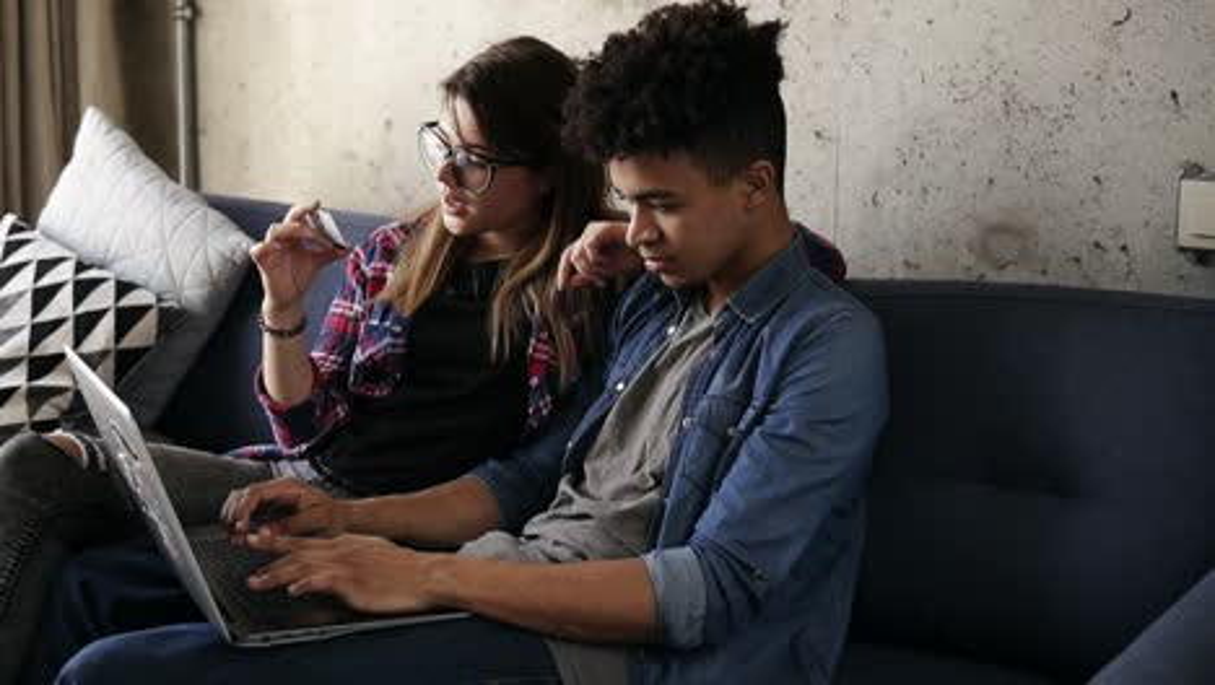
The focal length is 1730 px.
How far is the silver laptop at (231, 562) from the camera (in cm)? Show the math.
Edges: (64, 350), (464, 618)
Actual size ≈ 45.8 cm
Size in the image = √((464 − 64)² + (618 − 350)²) = 481 px
Depth = focal length × actual size ÷ size in the image = 1730 × 45.8 ÷ 481 = 164.7 cm
